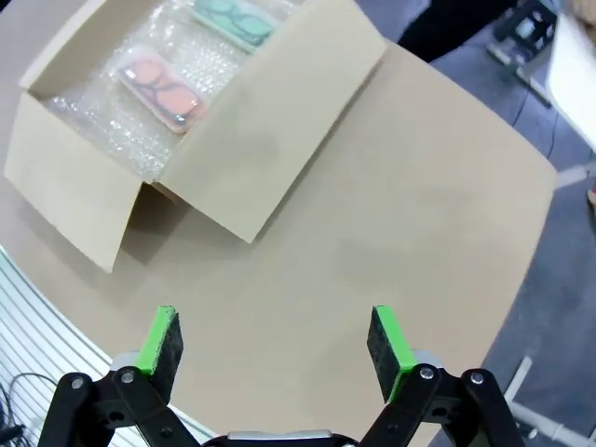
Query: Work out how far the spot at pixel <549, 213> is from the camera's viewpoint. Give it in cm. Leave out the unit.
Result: 130.4
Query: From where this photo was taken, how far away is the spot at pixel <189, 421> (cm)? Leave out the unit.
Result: 38.3
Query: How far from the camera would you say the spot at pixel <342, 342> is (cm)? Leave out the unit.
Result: 38.7
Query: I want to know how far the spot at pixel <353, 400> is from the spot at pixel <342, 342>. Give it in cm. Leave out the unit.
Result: 7.9
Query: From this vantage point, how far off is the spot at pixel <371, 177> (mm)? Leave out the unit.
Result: 418
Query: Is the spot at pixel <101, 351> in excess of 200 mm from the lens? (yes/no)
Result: yes
